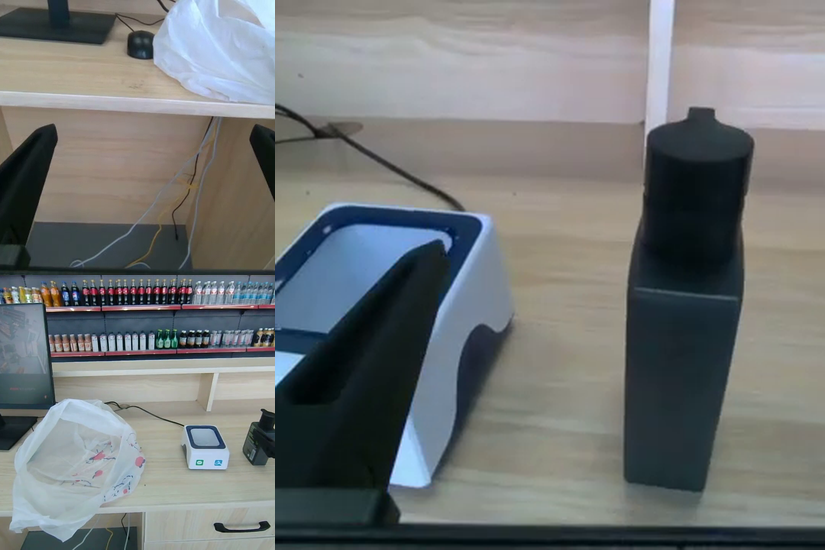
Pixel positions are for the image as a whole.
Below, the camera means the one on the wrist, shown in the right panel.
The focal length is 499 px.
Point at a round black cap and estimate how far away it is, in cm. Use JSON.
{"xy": [697, 186], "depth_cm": 13.1}
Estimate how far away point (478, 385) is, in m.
0.257
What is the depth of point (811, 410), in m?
0.243
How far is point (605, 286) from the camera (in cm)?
32.1
